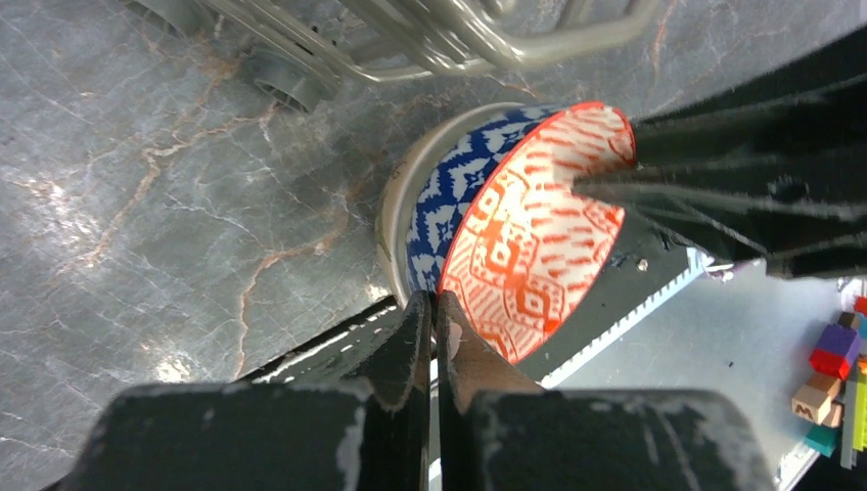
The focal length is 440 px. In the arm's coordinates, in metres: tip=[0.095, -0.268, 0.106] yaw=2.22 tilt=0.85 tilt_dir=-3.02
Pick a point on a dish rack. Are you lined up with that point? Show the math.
Dish rack: at (438, 36)
Going straight down, the gripper lands at: (396, 282)
Gap right in the image ~ -0.027 m (measured parallel to the ground, though from here the point appears right of the landing spot)
Gap up in the image ~ 0.068 m
Image right, in the arm's axes = (cos(yaw), sin(yaw)) = (cos(2.22), sin(2.22)) = (-0.605, 0.797)
Image up, in the arm's axes = (-sin(yaw), cos(yaw)) = (-0.797, -0.605)
Move = gap right * image right + gap up * image up = -0.027 * (-0.605, 0.797) + 0.068 * (-0.797, -0.605) = (-0.038, -0.063) m
Target = tip + move = (0.095, -0.268) + (-0.038, -0.063) = (0.057, -0.331) m
Distance to move = sqrt((-0.038)**2 + (-0.063)**2) = 0.074 m
Lined up (within 0.02 m)? 0.074 >= 0.02, so no
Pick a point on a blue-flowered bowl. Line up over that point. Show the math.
Blue-flowered bowl: at (467, 164)
Going straight down, the gripper lands at: (396, 282)
Gap right in the image ~ 0.012 m
Gap up in the image ~ 0.045 m
Image right, in the arm's axes = (cos(yaw), sin(yaw)) = (cos(2.22), sin(2.22)) = (-0.605, 0.797)
Image up, in the arm's axes = (-sin(yaw), cos(yaw)) = (-0.797, -0.605)
Move = gap right * image right + gap up * image up = 0.012 * (-0.605, 0.797) + 0.045 * (-0.797, -0.605) = (-0.043, -0.018) m
Target = tip + move = (0.095, -0.268) + (-0.043, -0.018) = (0.052, -0.286) m
Distance to move = sqrt((-0.043)**2 + (-0.018)**2) = 0.047 m
Lined up already (within 0.02 m)? 0.047 >= 0.02, so no
